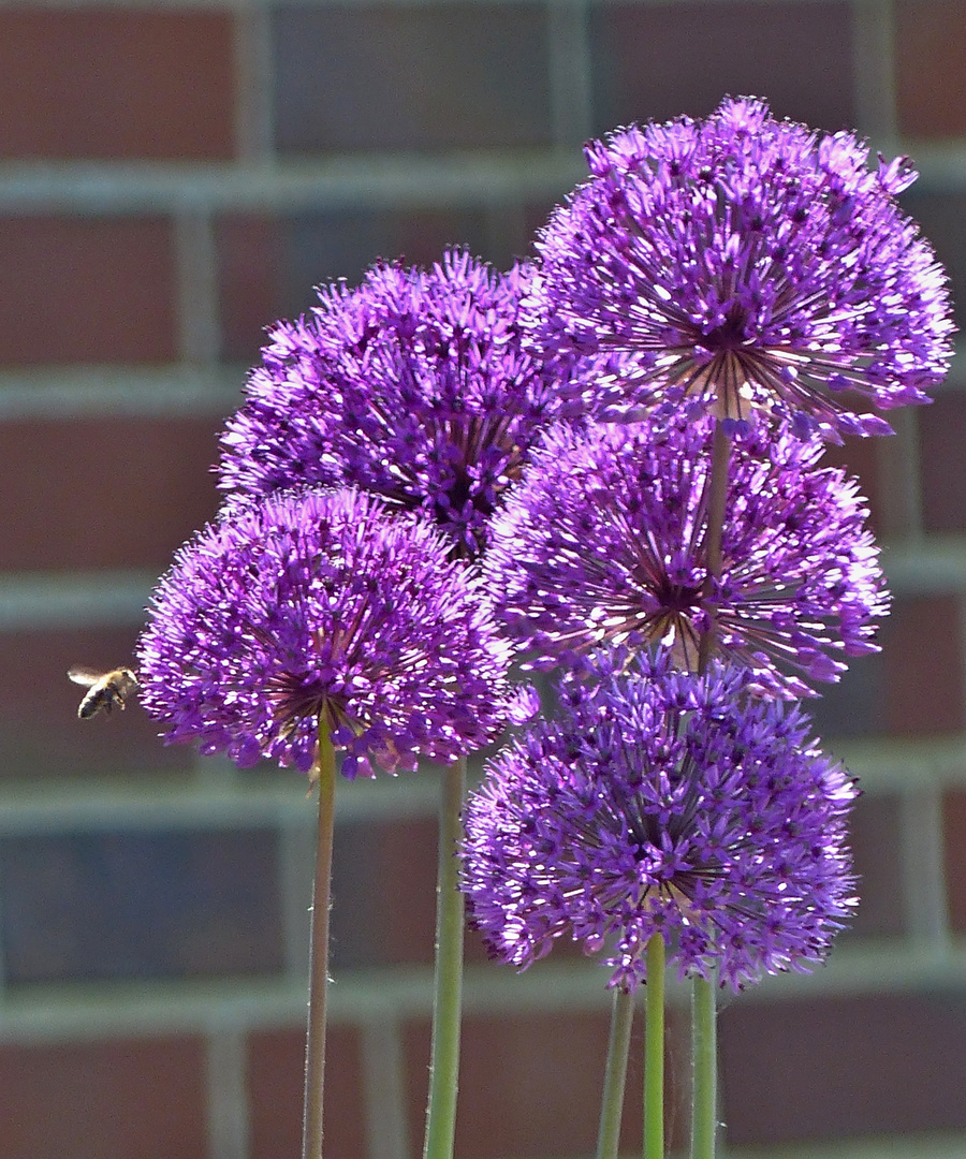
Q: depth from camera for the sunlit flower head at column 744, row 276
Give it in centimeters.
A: The camera is 54.6 cm from the sunlit flower head at column 744, row 276.
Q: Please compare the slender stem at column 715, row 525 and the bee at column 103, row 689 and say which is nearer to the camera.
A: Looks like the slender stem.
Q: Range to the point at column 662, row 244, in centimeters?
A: It's about 54.9 cm away.
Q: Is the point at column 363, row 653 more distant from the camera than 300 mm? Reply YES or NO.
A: YES
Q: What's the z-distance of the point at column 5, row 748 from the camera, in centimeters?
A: The camera is 85.4 cm from the point at column 5, row 748.
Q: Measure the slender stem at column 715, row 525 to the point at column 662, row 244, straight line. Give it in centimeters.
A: Around 5.9 cm.
